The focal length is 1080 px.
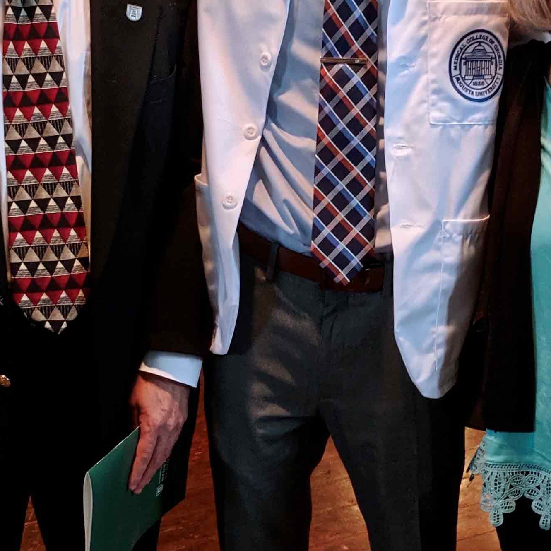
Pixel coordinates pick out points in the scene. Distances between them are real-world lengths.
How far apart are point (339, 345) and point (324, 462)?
160 cm

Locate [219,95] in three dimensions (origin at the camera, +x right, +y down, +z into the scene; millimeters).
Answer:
(-78, -253, 1501)

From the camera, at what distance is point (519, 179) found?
1.43 m

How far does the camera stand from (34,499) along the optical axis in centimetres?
155

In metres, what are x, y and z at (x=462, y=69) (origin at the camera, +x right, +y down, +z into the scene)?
(0.26, -0.29, 1.48)

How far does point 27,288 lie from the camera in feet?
4.65

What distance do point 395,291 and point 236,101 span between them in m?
0.35

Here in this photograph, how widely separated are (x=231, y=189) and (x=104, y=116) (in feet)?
0.71

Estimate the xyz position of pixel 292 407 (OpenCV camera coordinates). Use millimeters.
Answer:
(25, 194, 1610)

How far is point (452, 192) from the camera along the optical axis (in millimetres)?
1501

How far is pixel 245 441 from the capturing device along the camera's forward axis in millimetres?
1637

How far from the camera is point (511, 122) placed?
146 cm

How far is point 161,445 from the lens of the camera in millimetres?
1563

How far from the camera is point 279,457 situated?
1647 millimetres

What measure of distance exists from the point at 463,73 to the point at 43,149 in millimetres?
581

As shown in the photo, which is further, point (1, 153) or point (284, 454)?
point (284, 454)

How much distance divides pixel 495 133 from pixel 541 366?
1.09ft

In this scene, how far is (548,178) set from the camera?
1419 mm

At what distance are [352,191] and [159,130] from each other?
280mm
